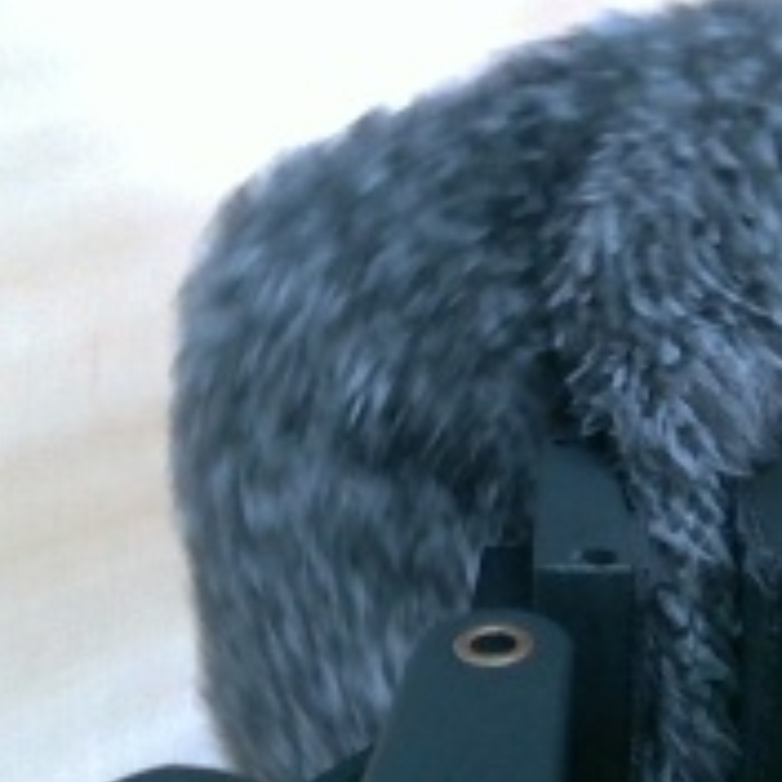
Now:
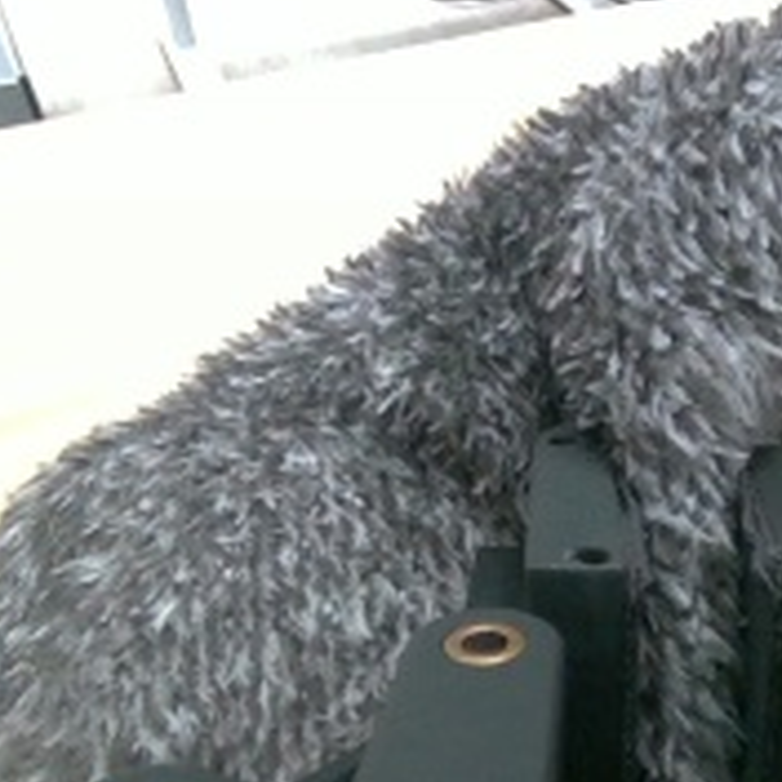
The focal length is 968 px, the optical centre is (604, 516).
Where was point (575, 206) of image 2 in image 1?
moved
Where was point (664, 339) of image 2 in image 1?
moved
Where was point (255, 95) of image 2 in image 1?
out of view
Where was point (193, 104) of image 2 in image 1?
out of view
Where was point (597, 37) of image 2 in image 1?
out of view
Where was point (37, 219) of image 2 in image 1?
out of view
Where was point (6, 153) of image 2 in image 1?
out of view
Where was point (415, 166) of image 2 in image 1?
out of view
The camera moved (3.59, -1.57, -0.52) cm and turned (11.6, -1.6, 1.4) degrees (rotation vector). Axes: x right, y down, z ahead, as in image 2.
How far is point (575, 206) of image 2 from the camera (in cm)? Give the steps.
Match in image 1: it moved, so can't triangulate
Depth ≈ 10.8 cm
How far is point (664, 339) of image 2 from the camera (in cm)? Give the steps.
Match in image 1: it moved, so can't triangulate
Depth ≈ 10.0 cm
